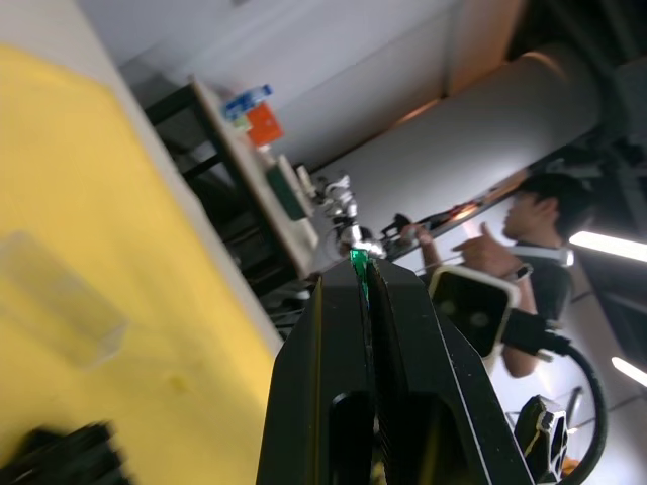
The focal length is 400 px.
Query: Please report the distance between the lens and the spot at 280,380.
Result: approx. 6.4 cm
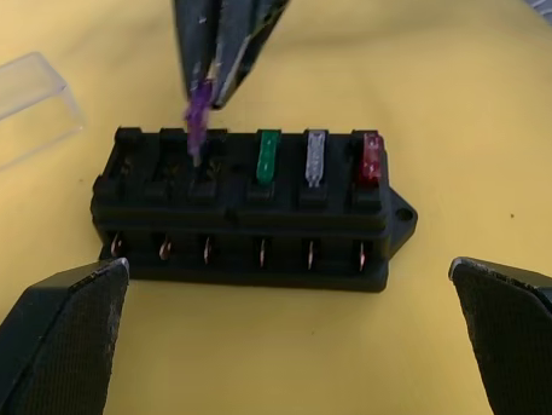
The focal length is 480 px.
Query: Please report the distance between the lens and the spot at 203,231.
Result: approx. 14.4 cm
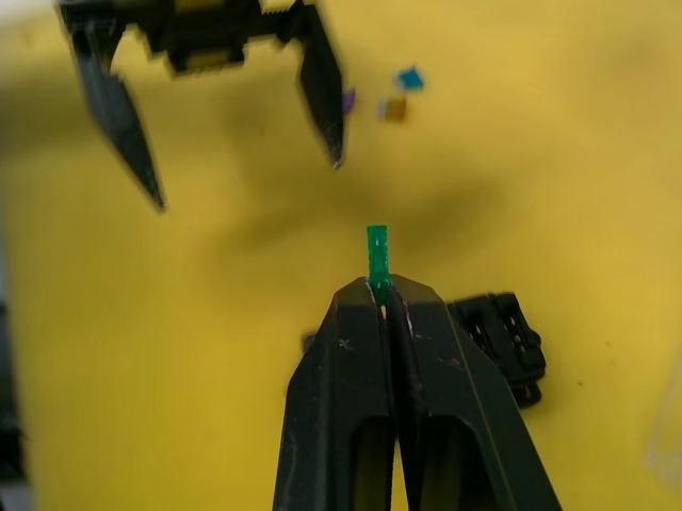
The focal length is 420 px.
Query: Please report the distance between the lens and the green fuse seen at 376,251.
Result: approx. 9.2 cm
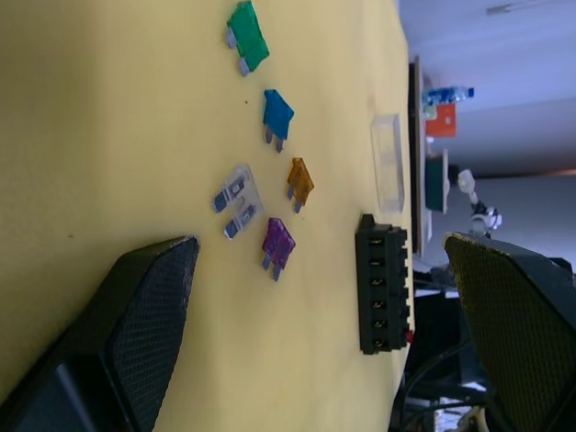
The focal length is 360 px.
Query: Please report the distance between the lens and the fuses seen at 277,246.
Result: approx. 13.9 cm
